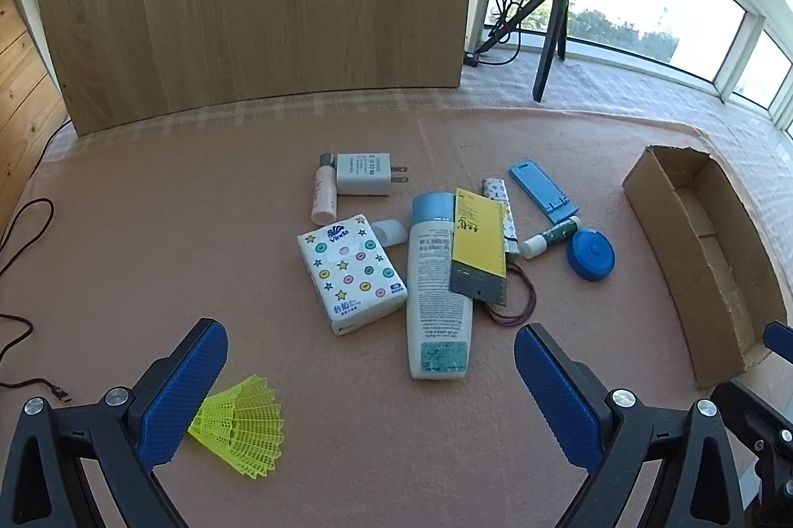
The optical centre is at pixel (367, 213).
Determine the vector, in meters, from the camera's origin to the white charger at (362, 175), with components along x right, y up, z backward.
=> (-0.008, 0.038, -0.291)
